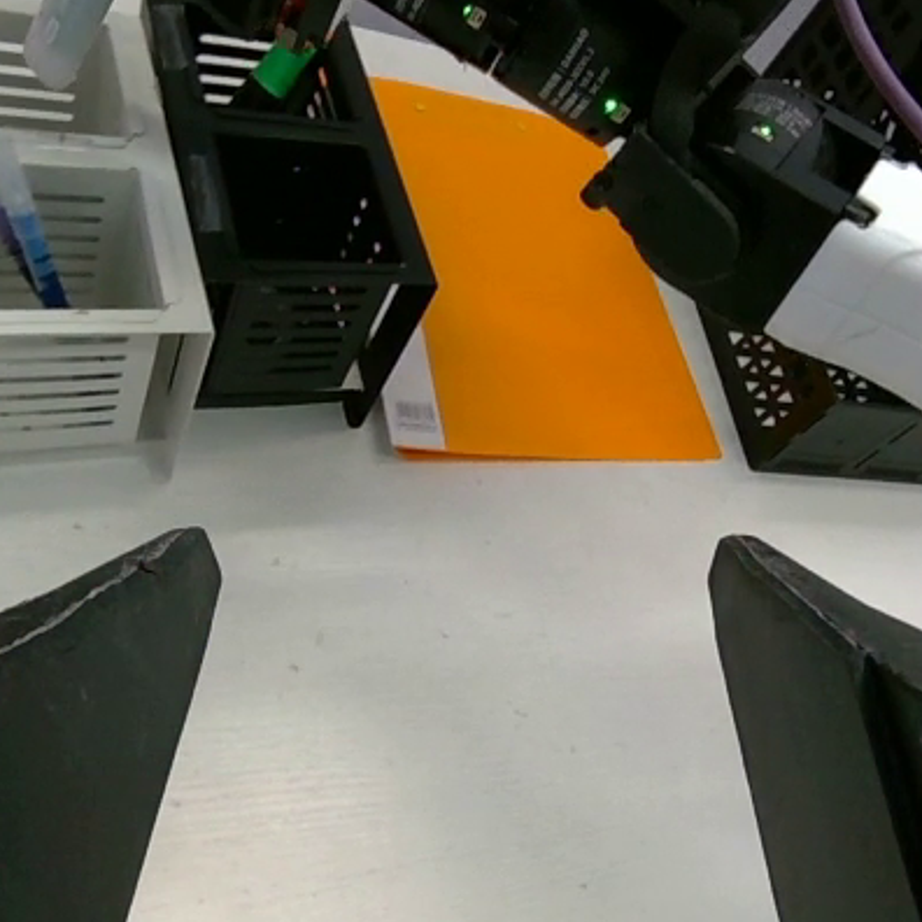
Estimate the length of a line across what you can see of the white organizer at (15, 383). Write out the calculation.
True size ≈ 20.6 cm
Edge pixels: (22, 0), (69, 454)
Apparent size = √((69 - 22)² + (454 - 0)²) = 456 px
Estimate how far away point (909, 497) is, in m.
0.698
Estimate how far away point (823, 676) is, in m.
0.099
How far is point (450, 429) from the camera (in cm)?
54.0
